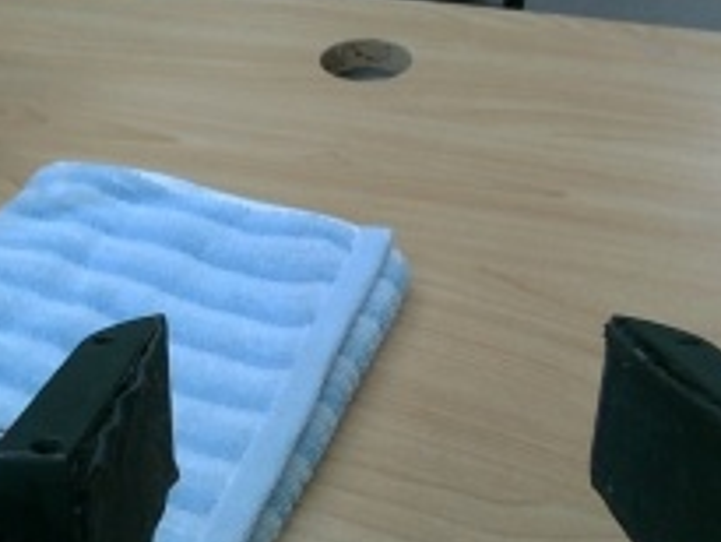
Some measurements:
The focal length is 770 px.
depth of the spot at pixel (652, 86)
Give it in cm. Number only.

39.5

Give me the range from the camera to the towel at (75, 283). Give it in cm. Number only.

25.6

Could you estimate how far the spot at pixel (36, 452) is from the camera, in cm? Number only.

6.7

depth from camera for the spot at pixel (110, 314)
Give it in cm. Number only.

24.6

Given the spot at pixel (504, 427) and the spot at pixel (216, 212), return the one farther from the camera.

spot at pixel (216, 212)

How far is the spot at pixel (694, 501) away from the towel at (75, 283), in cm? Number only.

22.2

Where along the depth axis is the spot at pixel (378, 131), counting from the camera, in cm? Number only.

36.1

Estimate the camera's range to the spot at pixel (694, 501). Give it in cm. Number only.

7.8

